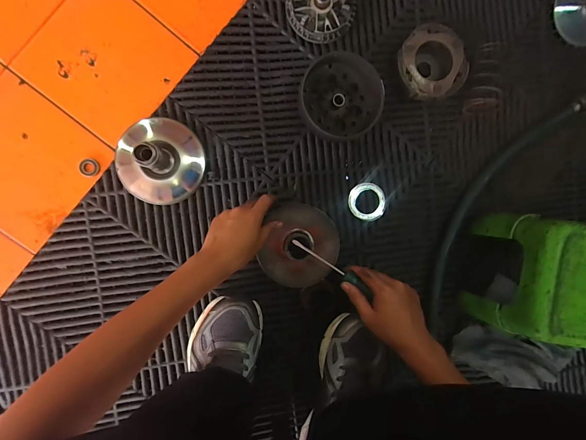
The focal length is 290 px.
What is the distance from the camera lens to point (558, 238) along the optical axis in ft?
1.263

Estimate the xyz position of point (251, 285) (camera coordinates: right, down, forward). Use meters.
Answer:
(-0.067, 0.105, 0.475)

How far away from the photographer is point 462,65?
478 millimetres

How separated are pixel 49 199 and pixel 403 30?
63.3cm

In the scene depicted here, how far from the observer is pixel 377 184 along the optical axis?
1.679 ft

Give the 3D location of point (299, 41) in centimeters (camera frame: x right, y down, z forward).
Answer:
(1.1, -29.2, 48.2)

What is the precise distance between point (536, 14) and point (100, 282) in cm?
86.8

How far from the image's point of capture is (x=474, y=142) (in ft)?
1.704

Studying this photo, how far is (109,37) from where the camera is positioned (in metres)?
0.448

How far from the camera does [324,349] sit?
0.493m

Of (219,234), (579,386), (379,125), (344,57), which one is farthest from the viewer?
(579,386)

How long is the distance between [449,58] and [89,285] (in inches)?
27.07

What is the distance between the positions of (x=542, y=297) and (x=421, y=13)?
47.8 centimetres

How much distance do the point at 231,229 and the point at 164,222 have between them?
142 mm

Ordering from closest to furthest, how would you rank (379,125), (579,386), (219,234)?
(219,234)
(379,125)
(579,386)

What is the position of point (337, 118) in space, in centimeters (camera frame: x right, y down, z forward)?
(7.5, -16.9, 49.3)

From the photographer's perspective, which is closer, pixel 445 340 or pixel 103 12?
pixel 103 12

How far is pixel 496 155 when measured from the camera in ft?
1.701

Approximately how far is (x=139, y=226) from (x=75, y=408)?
0.826ft

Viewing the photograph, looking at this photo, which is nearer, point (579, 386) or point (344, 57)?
point (344, 57)

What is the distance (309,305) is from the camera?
499 mm

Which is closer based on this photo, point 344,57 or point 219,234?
point 219,234

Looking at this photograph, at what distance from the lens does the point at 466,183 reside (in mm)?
517
